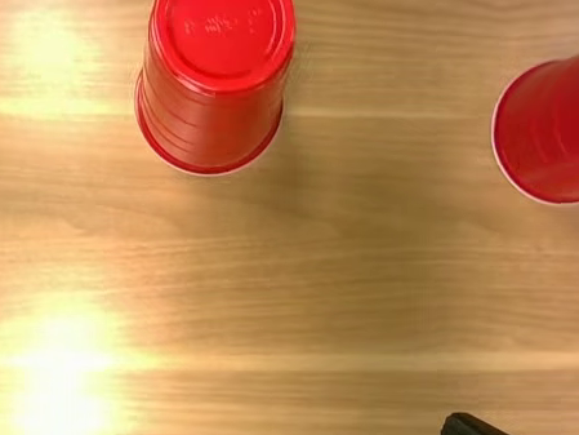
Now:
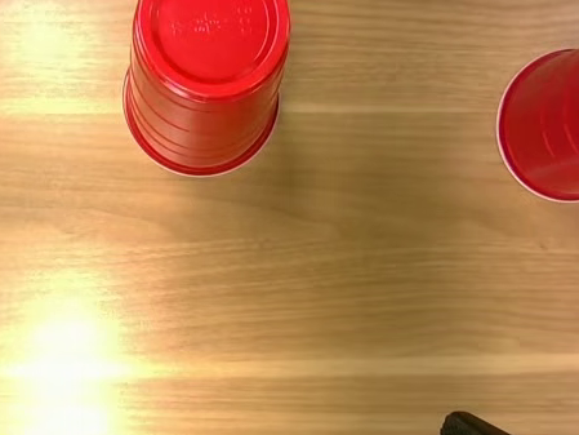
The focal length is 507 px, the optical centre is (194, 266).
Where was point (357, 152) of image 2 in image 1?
[358, 155]
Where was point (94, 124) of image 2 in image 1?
[107, 124]
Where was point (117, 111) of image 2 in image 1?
[129, 112]
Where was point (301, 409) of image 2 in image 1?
[302, 403]
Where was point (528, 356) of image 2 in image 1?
[524, 355]
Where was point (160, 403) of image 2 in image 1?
[165, 395]
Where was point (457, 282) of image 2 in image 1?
[454, 281]
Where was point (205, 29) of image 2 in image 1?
[217, 28]
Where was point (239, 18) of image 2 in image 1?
[248, 20]
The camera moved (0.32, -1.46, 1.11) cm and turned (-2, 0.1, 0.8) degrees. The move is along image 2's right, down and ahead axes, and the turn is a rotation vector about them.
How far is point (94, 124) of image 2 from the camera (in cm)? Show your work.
Same point in image 1: (107, 124)
Lens distortion: small
With the camera's turn undone = (107, 124) rotated by (2, -0.1, -0.8) degrees = (103, 106)
Shift in y = 106 - 124 = -18 px
Pixels from centre = 106 - 266 = -160 px
Depth = (focal length * move down - pixels from centre * move ahead) / shift = (507 * (-1.46) - (-160) * 1.11) / (-18) = (-740.22 - (-177.6)) / (-18) = -562.62 / (-18) = 31.3 cm
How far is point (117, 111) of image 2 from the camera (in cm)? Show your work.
Same point in image 1: (129, 112)
Lens distortion: small
With the camera's turn undone = (129, 112) rotated by (2, -0.1, -0.8) degrees = (125, 93)
Shift in y = 93 - 111 = -18 px
Pixels from centre = 93 - 266 = -173 px
Depth = (focal length * move down - pixels from centre * move ahead) / shift = (507 * (-1.46) - (-173) * 1.11) / (-18) = (-740.22 - (-192.03)) / (-18) = -548.19 / (-18) = 30.5 cm
